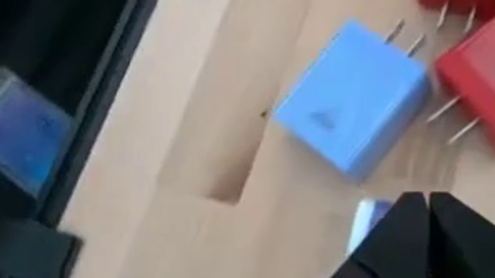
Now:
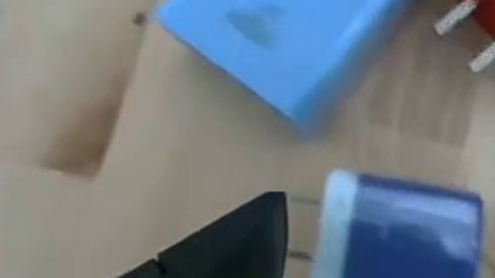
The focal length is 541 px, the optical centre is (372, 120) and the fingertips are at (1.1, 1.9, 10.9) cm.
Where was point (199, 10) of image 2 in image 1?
[295, 111]
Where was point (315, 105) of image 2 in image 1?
[359, 165]
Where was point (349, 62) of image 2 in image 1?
[377, 139]
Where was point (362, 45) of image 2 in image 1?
[384, 130]
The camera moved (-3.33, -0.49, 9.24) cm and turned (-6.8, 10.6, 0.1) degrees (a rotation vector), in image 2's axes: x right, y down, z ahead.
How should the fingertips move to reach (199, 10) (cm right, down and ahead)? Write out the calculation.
Same point in image 1: (295, 111)
Lens distortion: small
Corrected for the turn = (295, 111) rotated by (6.8, -10.6, -0.1) degrees = (187, 44)
Parallax in y = 44 - 10 = 34 px
Pixels from centre = 44 - 120 = -76 px
Depth = (focal length * move down - pixels from centre * move ahead) / parallax = (541 * (-0.49) - (-76) * 9.24) / 34 = (-265.09 - (-702.24)) / 34 = 437.15 / 34 = 12.9 cm
Right of the camera = (x - centre x) * depth / focal length = (199 - 372) * 12.9 / 541 = -4.1 cm
Down from the camera = (y - centre y) * depth / focal length = (10 - 120) * 12.9 / 541 = -2.6 cm
Offset = (right, down, depth) - fingertips = (-4.1, -2.6, 12.9) - (1.1, 1.9, 10.9) = (-5.2, -4.5, 2.0) cm
If I closed now, would that point be between the fingertips? no
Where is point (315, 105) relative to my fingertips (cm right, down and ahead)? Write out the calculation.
Same point in image 1: (359, 165)
Lens distortion: small
Corrected for the turn = (359, 165) rotated by (6.8, -10.6, -0.1) degrees = (257, 101)
Parallax in x = 257 - 315 = -58 px
Pixels from centre = 257 - 372 = -115 px
Depth = (focal length * move right - pixels from centre * move ahead) / parallax = (541 * (-3.33) - (-115) * 9.24) / (-58) = (-1801.53 - (-1062.6)) / (-58) = -738.93 / (-58) = 12.7 cm
Right of the camera = (x - centre x) * depth / focal length = (315 - 372) * 12.7 / 541 = -1.3 cm
Down from the camera = (y - centre y) * depth / focal length = (105 - 120) * 12.7 / 541 = -0.4 cm
Offset = (right, down, depth) - fingertips = (-1.3, -0.4, 12.7) - (1.1, 1.9, 10.9) = (-2.4, -2.3, 1.8) cm
If I closed now, would that point be between the fingertips? no
